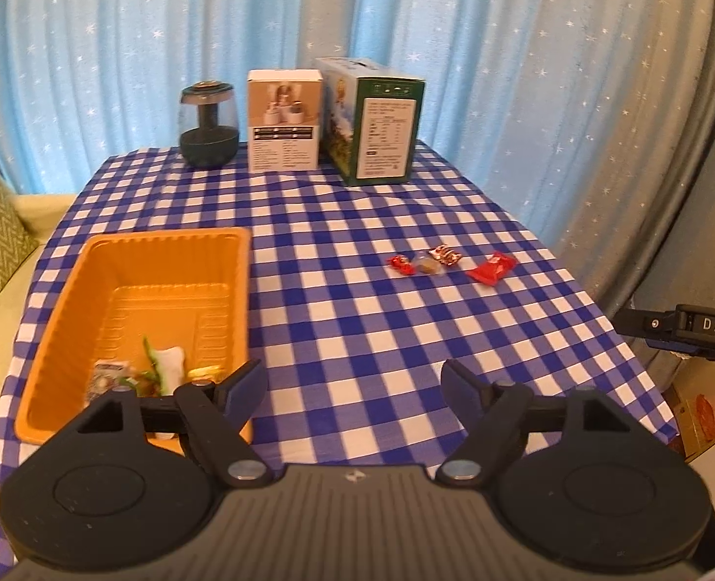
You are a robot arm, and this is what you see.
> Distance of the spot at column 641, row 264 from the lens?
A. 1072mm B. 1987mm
A
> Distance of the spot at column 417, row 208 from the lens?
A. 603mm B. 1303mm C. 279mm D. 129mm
A
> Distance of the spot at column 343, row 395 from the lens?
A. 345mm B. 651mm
A
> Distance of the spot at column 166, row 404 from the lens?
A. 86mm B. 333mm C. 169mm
A
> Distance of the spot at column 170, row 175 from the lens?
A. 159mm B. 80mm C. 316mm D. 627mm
D
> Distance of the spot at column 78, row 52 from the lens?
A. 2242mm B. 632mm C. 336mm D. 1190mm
B
